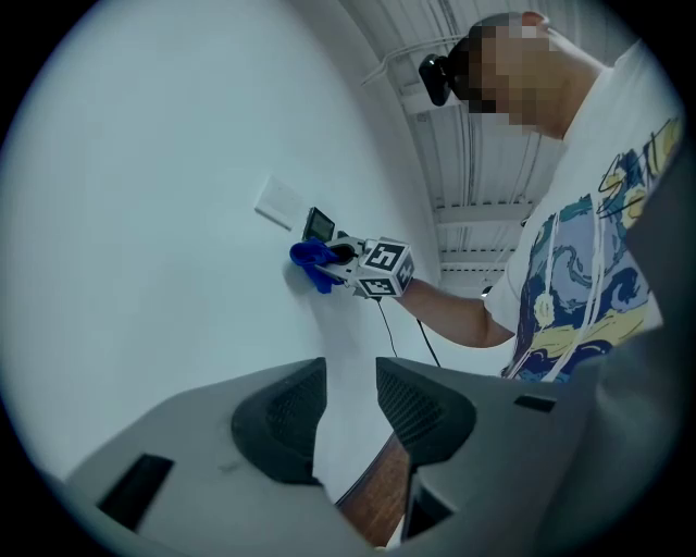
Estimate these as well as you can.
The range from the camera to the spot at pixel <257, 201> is ten inches.
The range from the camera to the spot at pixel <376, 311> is twenty-seven inches.
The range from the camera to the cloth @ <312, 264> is twelve inches.
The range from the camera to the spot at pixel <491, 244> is one hundred five inches.
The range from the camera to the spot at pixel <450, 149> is fifty-four inches.
